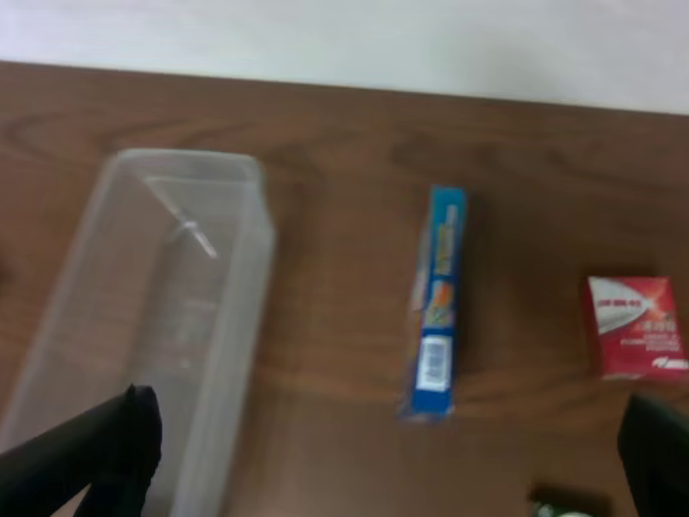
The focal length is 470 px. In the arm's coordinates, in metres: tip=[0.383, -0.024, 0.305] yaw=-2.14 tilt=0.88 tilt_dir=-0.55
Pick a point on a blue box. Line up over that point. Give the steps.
Blue box: pixel (429, 401)
Going straight down, the gripper lands at: (401, 467)
Gap right in the image ≈ 0.019 m
Gap up in the image ≈ 0.037 m
Image right, in the arm's axes = (cos(yaw), sin(yaw)) = (cos(-2.14), sin(-2.14)) = (-0.539, -0.842)
Image up, in the arm's axes = (-sin(yaw), cos(yaw)) = (0.842, -0.539)
Move = gap right · image right + gap up · image up = 0.019 · (-0.539, -0.842) + 0.037 · (0.842, -0.539) = (0.021, -0.036) m
Target = tip + move = (0.383, -0.024) + (0.021, -0.036) = (0.404, -0.060) m
Length of the move = √(0.021² + (-0.036)²) = 0.042 m
Lined up already (within 0.02 m)? 0.042 ≥ 0.02, so no
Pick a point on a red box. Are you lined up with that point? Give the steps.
Red box: pixel (627, 300)
Going straight down, the gripper lands at: (401, 467)
Gap right in the image ≈ 0.197 m
Gap up in the image ≈ 0.131 m
Image right, in the arm's axes = (cos(yaw), sin(yaw)) = (cos(-2.14), sin(-2.14)) = (-0.539, -0.842)
Image up, in the arm's axes = (-sin(yaw), cos(yaw)) = (0.842, -0.539)
Move = gap right · image right + gap up · image up = 0.197 · (-0.539, -0.842) + 0.131 · (0.842, -0.539) = (0.004, -0.236) m
Target = tip + move = (0.383, -0.024) + (0.004, -0.236) = (0.387, -0.260) m
Length of the move = √(0.004² + (-0.236)²) = 0.236 m
Lined up (within 0.02 m)? 0.236 ≥ 0.02, so no
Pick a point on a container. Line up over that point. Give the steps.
Container: pixel (155, 308)
Going straight down, the gripper lands at: (401, 467)
Gap right in the image ≈ -0.232 m
Gap up in the image ≈ 0.136 m
Image right, in the arm's axes = (cos(yaw), sin(yaw)) = (cos(-2.14), sin(-2.14)) = (-0.539, -0.842)
Image up, in the arm's axes = (-sin(yaw), cos(yaw)) = (0.842, -0.539)
Move = gap right · image right + gap up · image up = -0.232 · (-0.539, -0.842) + 0.136 · (0.842, -0.539) = (0.240, 0.122) m
Target = tip + move = (0.383, -0.024) + (0.240, 0.122) = (0.623, 0.098) m
Length of the move = √(0.240² + 0.122²) = 0.269 m
Lined up already (within 0.02 m)? 0.269 ≥ 0.02, so no
